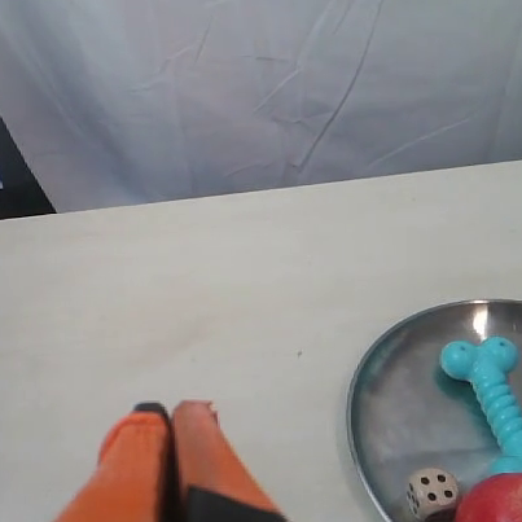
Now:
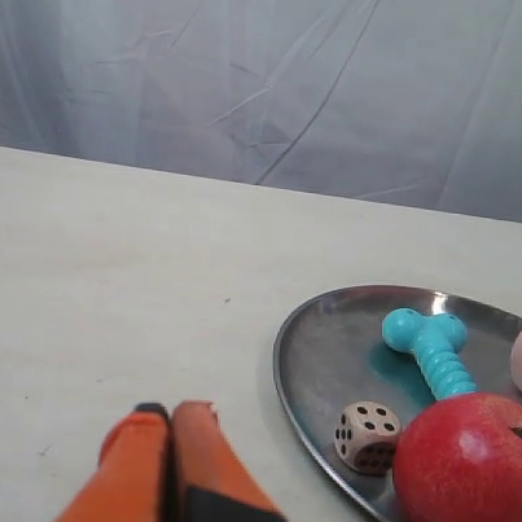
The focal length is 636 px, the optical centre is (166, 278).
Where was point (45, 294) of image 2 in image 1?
[149, 390]
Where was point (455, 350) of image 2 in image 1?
[507, 378]
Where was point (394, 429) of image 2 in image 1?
[452, 495]
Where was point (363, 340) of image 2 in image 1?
[425, 371]
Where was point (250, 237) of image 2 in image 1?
[310, 264]
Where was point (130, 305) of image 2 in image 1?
[218, 383]
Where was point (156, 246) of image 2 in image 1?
[227, 303]
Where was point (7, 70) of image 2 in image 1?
[51, 112]
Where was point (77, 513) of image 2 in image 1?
on the gripper
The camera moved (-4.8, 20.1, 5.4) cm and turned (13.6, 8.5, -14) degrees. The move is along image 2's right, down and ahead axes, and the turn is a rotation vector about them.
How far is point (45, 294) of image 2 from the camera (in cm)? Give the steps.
Same point in image 1: (149, 390)
Lens distortion: small
Without the rotation = (149, 390) rotated by (-13.6, -8.5, 14) degrees = (0, 538)
Parallax in y = 538 - 294 = 244 px
Pixels from centre = 538 - 278 = 260 px
Depth = (focal length * move down - pixels from centre * move ahead) / parallax = (636 * 20.1 - 260 * 5.4) / 244 = (12783.6 - 1404) / 244 = 11379.6 / 244 = 46.6 cm
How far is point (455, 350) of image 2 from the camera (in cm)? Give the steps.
Same point in image 1: (507, 378)
Lens distortion: small
Without the rotation = (507, 378) rotated by (-13.6, -8.5, 14) degrees = (364, 601)
Parallax in y = 601 - 350 = 251 px
Pixels from centre = 601 - 278 = 323 px
Depth = (focal length * move down - pixels from centre * move ahead) / parallax = (636 * 20.1 - 323 * 5.4) / 251 = (12783.6 - 1744.2) / 251 = 11039.4 / 251 = 44.0 cm
